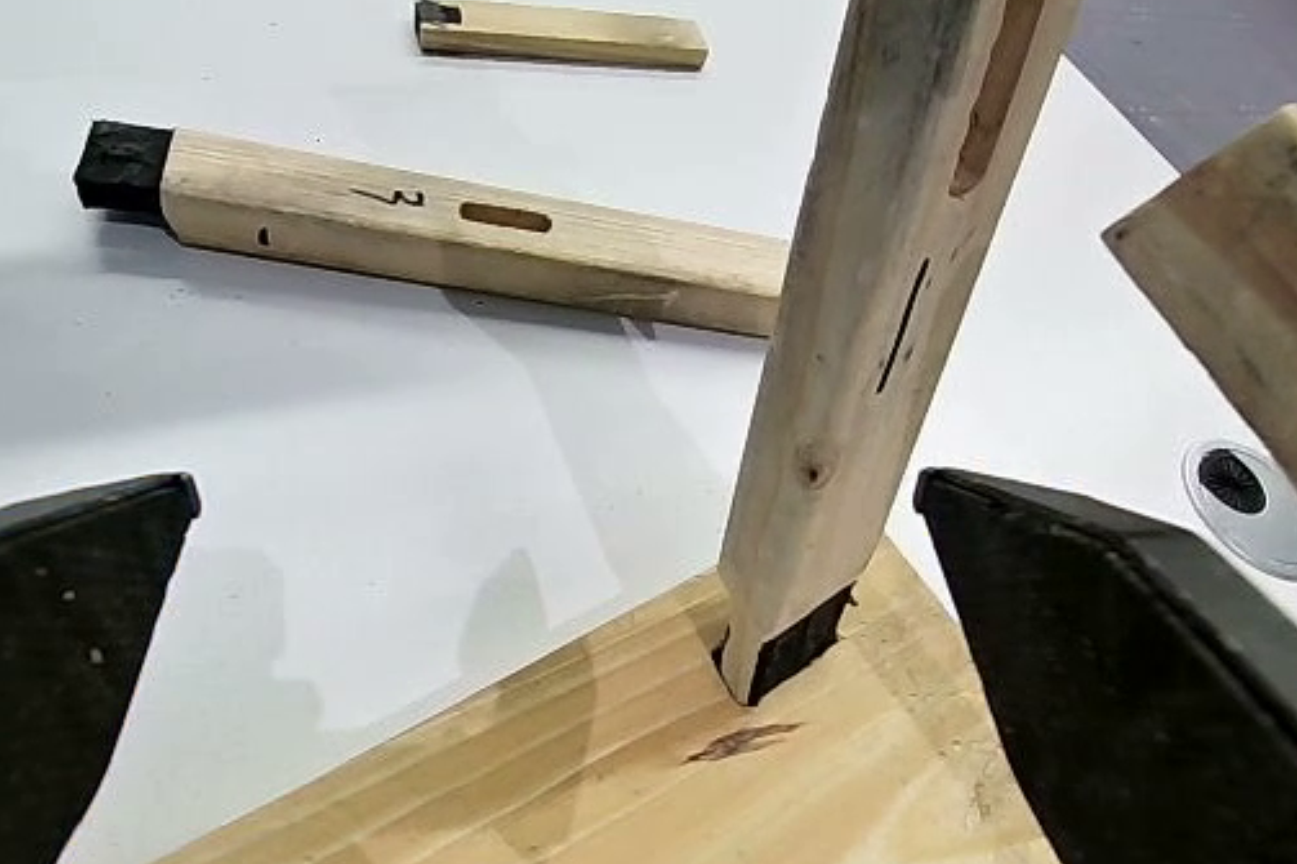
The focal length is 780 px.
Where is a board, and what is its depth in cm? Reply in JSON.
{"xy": [718, 852], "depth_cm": 17.0}
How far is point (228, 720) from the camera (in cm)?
18.8
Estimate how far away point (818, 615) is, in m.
0.185
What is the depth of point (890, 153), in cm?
12.0
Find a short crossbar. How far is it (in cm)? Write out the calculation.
Position in the image: (563, 32)
Edges: (417, 25), (705, 45)
Size in pixels = sqrt((705 - 417)**2 + (45 - 25)**2) = 289 px
Actual size ~ 13.5 cm
Depth = focal length * actual size / size in pixels = 780 * 13.5 / 289 = 36.4 cm
